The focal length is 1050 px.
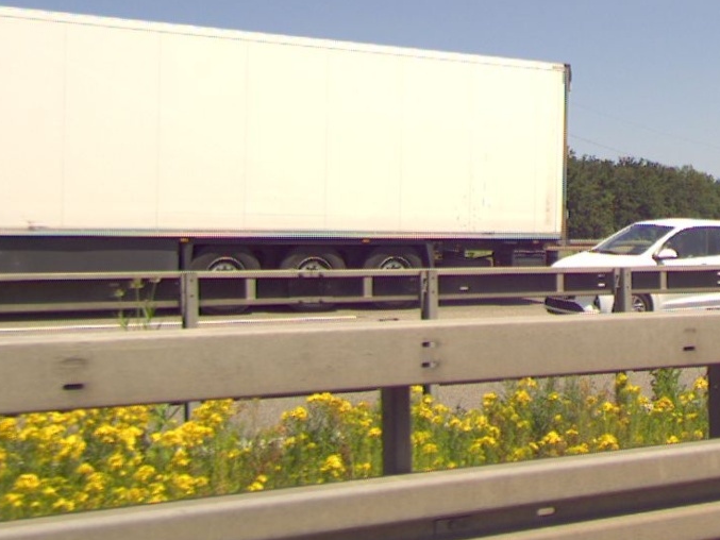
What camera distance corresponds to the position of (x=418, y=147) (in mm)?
16659

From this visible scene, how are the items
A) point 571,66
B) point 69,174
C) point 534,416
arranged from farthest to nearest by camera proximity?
point 571,66 → point 69,174 → point 534,416

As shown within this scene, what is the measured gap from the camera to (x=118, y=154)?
49.9 feet

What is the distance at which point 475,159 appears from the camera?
55.8 ft

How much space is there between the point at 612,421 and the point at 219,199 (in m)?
10.7

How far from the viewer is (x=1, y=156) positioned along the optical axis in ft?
48.3

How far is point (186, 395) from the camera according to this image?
300 centimetres

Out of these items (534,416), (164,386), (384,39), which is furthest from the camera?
(384,39)

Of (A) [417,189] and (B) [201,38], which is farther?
(A) [417,189]

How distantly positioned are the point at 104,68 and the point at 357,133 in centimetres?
368

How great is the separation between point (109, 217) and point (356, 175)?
3.58m

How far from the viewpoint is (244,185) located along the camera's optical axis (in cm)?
1582

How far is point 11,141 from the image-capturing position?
48.4ft

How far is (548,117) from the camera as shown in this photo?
17.4 meters

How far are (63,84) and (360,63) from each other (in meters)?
4.19

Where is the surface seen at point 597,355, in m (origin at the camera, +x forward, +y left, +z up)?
(3.47, -0.79, -0.28)

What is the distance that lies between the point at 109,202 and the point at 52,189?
73 centimetres

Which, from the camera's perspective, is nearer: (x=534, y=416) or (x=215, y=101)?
(x=534, y=416)

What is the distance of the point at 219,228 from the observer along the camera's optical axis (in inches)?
620

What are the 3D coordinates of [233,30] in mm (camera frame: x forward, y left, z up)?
(15575, 1782, 3347)

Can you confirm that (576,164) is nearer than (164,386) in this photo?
No

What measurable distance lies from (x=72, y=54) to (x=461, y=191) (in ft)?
19.7

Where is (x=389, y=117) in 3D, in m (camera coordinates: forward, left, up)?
(16.46, -0.48, 2.29)
